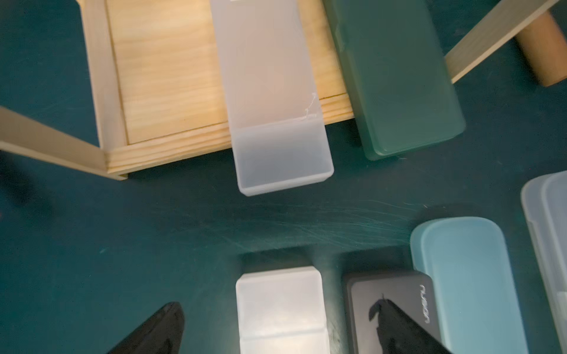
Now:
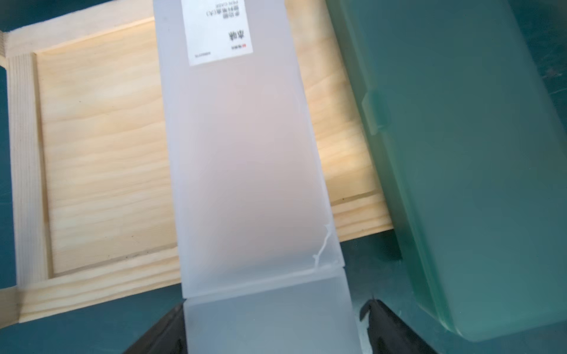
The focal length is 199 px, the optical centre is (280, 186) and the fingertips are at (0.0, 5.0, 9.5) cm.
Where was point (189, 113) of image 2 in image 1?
[230, 29]
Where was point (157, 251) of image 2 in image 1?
[202, 128]
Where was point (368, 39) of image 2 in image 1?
out of view
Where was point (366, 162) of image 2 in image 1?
[338, 76]
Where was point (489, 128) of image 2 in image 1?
[405, 46]
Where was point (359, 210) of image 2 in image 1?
[333, 103]
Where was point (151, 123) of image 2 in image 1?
[194, 47]
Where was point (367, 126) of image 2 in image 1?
[338, 47]
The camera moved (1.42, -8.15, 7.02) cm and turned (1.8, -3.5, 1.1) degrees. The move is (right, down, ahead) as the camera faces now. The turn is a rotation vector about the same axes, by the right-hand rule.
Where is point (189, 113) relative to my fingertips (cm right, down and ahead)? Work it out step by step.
In image 1: (230, 29)
Lens distortion: small, but non-square pixels can throw off triangulation
Estimated depth: about 10.4 cm
Right of the camera: about -4.8 cm
Down from the camera: about -3.6 cm
From the fingertips = (right, down, depth) - fingertips = (-4.8, -3.6, 10.4) - (0.0, 5.0, 9.5) = (-4.8, -8.6, 0.9) cm
Would the fingertips close on that exact spot? no
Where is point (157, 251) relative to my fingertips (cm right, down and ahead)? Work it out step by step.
In image 1: (202, 128)
Lens distortion: small, but non-square pixels can throw off triangulation
Estimated depth: about 12.2 cm
Right of the camera: about -7.6 cm
Down from the camera: about 3.8 cm
From the fingertips = (right, down, depth) - fingertips = (-7.6, 3.8, 12.2) - (0.0, 5.0, 9.5) = (-7.6, -1.2, 2.7) cm
Would the fingertips close on that exact spot? no
